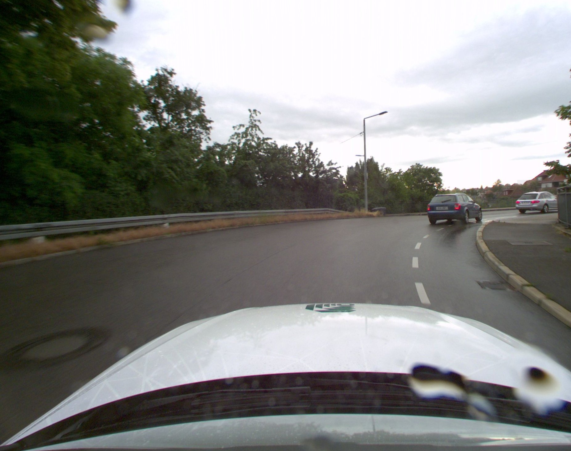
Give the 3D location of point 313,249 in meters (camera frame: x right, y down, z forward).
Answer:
(0.80, 0.61, 8.10)

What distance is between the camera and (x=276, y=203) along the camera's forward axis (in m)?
20.9

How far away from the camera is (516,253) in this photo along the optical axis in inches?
222

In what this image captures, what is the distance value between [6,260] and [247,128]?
16.3 metres

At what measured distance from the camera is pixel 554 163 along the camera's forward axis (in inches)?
346

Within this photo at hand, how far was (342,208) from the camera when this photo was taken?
26.8 metres

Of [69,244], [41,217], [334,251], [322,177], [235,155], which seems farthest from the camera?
[322,177]

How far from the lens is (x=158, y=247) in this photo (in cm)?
911

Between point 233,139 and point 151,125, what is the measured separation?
19.6 ft

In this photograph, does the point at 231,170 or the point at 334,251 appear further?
the point at 231,170

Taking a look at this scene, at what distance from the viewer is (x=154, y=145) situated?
674 inches

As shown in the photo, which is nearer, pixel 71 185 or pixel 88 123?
pixel 71 185

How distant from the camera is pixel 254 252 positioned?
8107mm

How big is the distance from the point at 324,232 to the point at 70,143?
36.2ft

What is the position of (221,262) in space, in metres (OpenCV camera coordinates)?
(-1.34, 0.76, 6.97)

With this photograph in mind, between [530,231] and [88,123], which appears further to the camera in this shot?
[88,123]

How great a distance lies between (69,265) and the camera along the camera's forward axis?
714cm

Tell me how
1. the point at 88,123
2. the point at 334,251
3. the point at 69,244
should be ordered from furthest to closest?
1. the point at 88,123
2. the point at 69,244
3. the point at 334,251

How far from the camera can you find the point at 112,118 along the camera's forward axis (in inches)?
481

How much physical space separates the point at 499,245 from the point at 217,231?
9926mm

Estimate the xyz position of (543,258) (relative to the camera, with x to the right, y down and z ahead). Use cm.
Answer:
(490, 64, 515)

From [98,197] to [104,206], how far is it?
374 mm

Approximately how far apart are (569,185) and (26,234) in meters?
13.7
